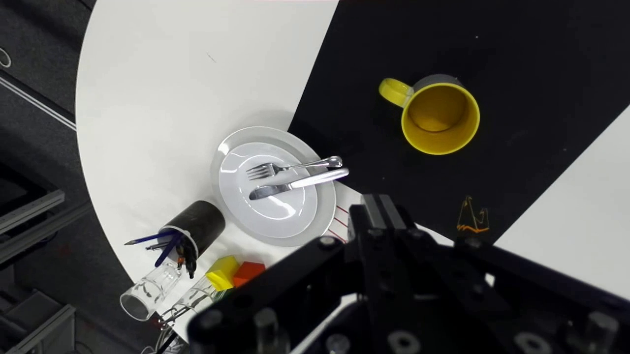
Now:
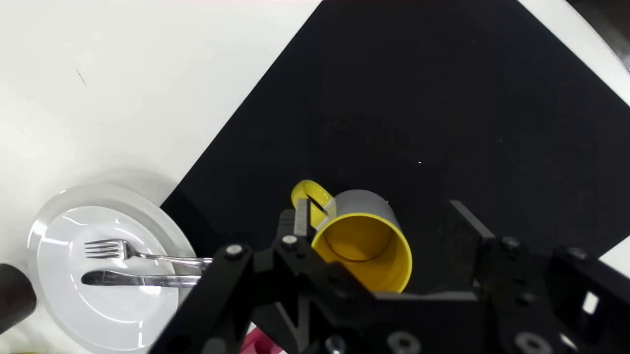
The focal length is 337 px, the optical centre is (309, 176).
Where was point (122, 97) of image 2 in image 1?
[242, 62]
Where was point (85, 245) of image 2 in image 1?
[247, 171]
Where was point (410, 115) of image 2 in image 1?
[459, 0]
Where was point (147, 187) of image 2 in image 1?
[275, 121]
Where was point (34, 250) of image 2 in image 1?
[216, 182]
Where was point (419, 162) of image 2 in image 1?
[475, 37]
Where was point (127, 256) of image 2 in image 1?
[275, 173]
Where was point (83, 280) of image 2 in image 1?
[250, 197]
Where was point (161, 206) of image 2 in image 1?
[288, 130]
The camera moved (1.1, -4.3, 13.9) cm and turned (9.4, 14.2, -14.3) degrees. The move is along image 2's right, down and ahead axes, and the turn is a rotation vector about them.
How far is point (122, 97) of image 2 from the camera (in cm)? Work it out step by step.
Same point in image 1: (242, 62)
Lens distortion: small
Without the rotation = (242, 62) rotated by (-9.4, -14.2, 14.3) degrees = (180, 91)
Parallax in x = 180 − 122 = 58 px
Pixels from centre = 180 − 309 = -129 px
Depth = (focal length × move right − pixels from centre × move ahead) ÷ parallax = (337 × 1.1 − (-129) × 13.9) ÷ 58 = (370.7 − (-1793.1)) ÷ 58 = 2163.8 ÷ 58 = 37.3 cm
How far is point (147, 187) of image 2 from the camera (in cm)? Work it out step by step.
Same point in image 1: (275, 121)
Lens distortion: small
Without the rotation = (275, 121) rotated by (-9.4, -14.2, 14.3) degrees = (197, 157)
Parallax in x = 197 − 147 = 50 px
Pixels from centre = 197 − 309 = -112 px
Depth = (focal length × move right − pixels from centre × move ahead) ÷ parallax = (337 × 1.1 − (-112) × 13.9) ÷ 50 = (370.7 − (-1556.8)) ÷ 50 = 1927.5 ÷ 50 = 38.5 cm
